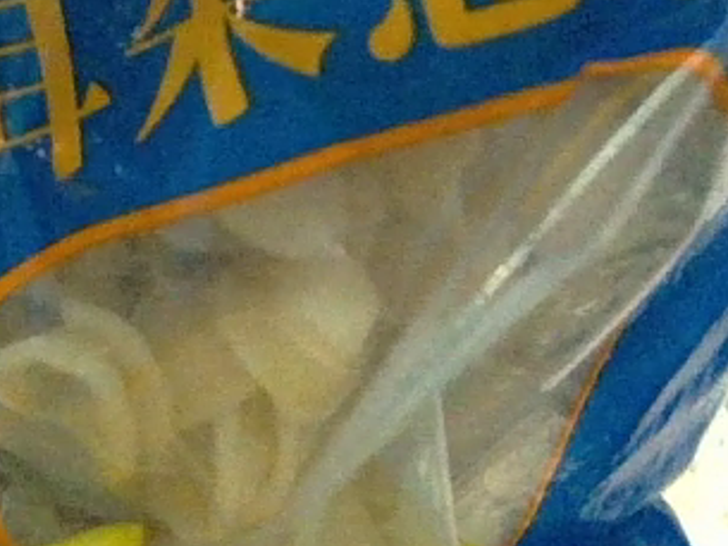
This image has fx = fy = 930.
[request] Camera distance of the point at (316, 489)? Tell me briefly.
[reply] Depth: 8.3 cm.
[request] Compute the depth of the point at (297, 427) in camera coordinates. Tell me briefly.
[reply] Roughly 8.5 cm from the viewpoint.
[request] Looking at this photo, is the point at (700, 442) or the point at (359, 182) farther from where the picture was taken? Tell me briefly.
[reply] The point at (700, 442), it's more distant.
[request] what is distance of the point at (177, 332) to the camera
Tell me briefly.
[reply] It's roughly 8.8 cm from the lens.
[request] how far away is the point at (134, 516) from the camera in this shot
Tell me briefly.
[reply] The point at (134, 516) sits about 8.9 cm away.
[request] How far is the point at (177, 332) from the point at (134, 516)? Tell me briefly.
[reply] It's about 1.8 cm.
[request] Now find how far the point at (359, 182) is from the point at (297, 427). Tell me briefly.
[reply] That's roughly 2.3 cm.
[request] If you stretched a string from the point at (325, 463) straight to the point at (700, 442), how long would it be? Tell me briefly.
[reply] Around 9.8 cm, point to point.
